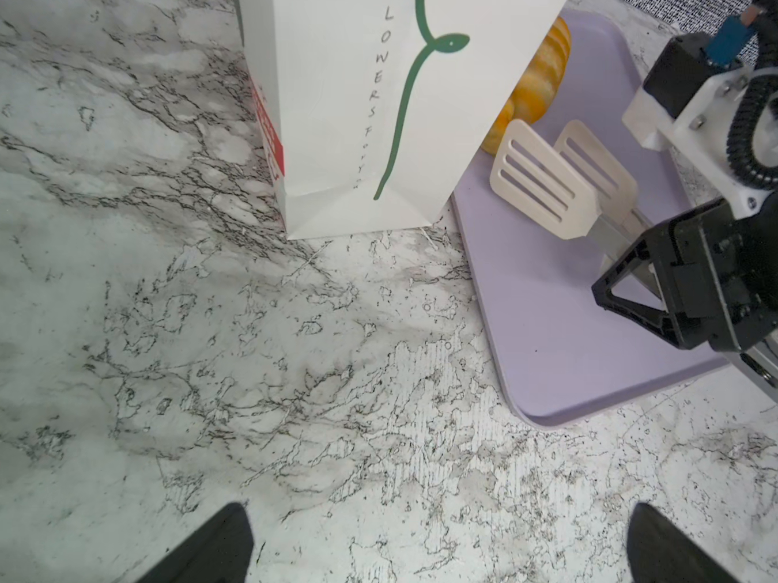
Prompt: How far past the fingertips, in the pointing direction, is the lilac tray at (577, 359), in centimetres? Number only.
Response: 20.3

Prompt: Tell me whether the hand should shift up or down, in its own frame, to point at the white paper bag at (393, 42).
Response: up

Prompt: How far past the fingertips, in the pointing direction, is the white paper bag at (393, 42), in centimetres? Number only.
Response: 11.8

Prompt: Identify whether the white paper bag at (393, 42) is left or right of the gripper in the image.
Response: left

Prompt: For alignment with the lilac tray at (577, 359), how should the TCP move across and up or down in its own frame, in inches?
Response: right by 4.7 and down by 3.7

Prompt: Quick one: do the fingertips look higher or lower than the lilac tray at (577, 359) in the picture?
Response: lower

